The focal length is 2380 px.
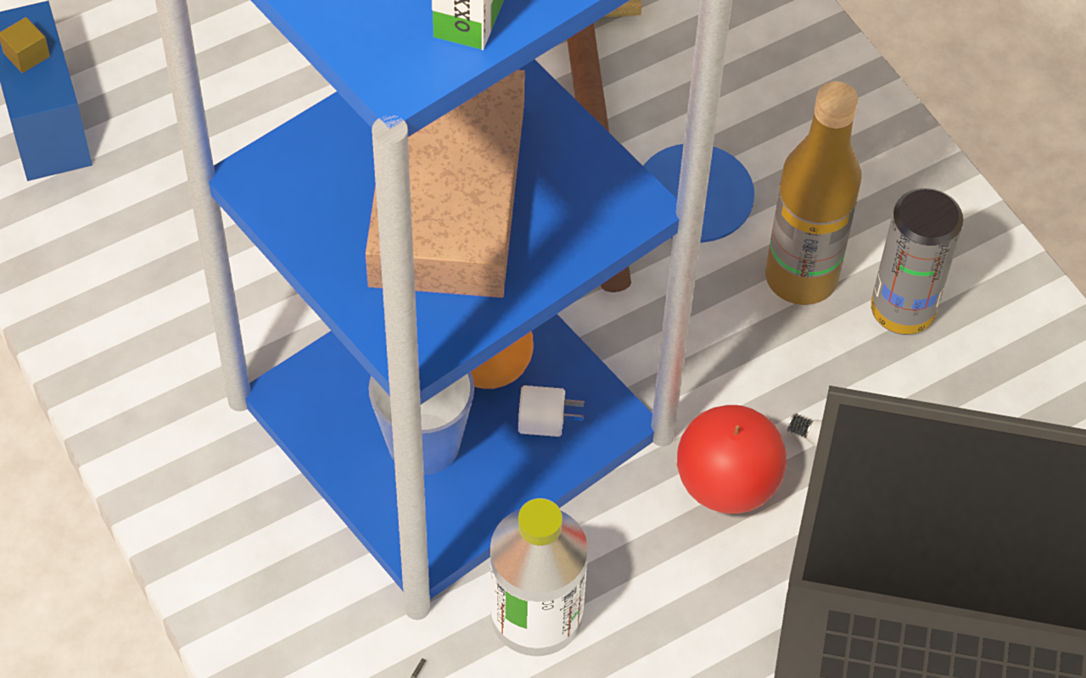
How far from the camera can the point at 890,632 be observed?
1743 millimetres

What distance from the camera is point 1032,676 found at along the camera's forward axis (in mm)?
1727

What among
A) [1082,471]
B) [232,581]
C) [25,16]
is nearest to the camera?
[1082,471]

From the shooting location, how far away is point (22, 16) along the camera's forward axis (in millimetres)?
1945

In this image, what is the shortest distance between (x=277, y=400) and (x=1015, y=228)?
62.0cm

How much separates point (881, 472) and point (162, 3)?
60.0 centimetres

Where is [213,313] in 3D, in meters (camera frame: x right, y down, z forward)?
(-0.240, -0.019, 1.734)

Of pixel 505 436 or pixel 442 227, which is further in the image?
pixel 505 436

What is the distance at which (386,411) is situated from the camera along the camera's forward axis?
1789 mm

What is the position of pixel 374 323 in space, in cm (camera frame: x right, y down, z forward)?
(-10.9, -1.0, 153.7)

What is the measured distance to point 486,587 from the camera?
5.808 ft

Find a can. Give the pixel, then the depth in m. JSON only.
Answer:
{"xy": [916, 260], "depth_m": 1.805}

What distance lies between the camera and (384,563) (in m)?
1.765

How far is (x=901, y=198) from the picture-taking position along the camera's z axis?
180.5 cm

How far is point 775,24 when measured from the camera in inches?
81.30

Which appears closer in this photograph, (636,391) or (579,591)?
(579,591)

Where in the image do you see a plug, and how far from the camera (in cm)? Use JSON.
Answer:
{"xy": [545, 410], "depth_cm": 179.1}

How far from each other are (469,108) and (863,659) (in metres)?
0.502

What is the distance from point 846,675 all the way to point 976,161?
154.3 centimetres
